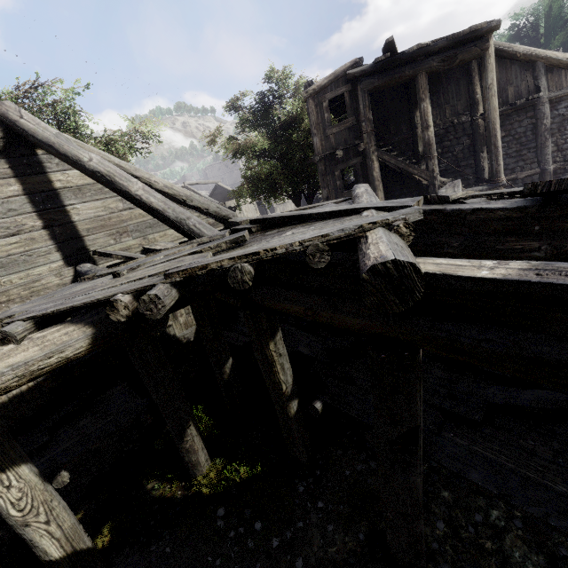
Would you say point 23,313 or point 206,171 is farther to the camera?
point 206,171

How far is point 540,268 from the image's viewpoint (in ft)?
6.42

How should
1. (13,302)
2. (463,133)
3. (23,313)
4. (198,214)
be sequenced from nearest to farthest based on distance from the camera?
(23,313) → (13,302) → (198,214) → (463,133)

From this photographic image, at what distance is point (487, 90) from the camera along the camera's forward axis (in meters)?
10.7

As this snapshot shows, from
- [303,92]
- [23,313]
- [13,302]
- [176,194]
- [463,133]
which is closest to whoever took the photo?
[23,313]

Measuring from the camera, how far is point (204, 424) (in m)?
7.77

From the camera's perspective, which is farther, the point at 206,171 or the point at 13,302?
the point at 206,171

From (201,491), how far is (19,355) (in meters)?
5.24

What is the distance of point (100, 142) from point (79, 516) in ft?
38.3

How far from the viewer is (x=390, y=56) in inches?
423

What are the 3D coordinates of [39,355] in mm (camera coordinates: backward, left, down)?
(-2627, 2262, 661)

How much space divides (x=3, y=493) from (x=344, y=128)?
14.3m

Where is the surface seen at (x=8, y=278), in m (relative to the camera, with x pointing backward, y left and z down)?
(-5.80, 5.63, -0.12)

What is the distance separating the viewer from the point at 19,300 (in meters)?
5.84

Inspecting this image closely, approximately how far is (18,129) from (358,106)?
11.3 metres

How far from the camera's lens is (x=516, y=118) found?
12.4m

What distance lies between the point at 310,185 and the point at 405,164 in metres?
10.6

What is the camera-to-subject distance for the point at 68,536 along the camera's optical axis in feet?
15.5

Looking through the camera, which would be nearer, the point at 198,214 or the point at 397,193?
the point at 198,214

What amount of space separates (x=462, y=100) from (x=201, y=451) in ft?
54.9

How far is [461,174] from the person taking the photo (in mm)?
13617

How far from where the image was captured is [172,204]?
5355 mm

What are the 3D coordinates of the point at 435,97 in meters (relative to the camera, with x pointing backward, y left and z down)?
(-12.84, -6.84, -8.44)
